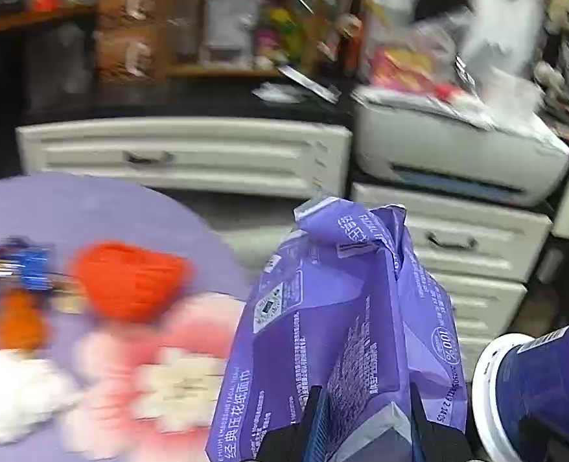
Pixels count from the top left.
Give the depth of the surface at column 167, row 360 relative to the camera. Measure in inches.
Around 9.6 in.
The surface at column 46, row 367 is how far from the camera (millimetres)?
Around 212 mm.
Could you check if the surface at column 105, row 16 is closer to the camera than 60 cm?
No.
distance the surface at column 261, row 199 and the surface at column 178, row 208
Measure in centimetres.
Around 44.3 cm.
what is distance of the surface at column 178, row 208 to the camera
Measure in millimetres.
Around 423 mm.
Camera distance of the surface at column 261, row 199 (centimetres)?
Around 85.9 cm.
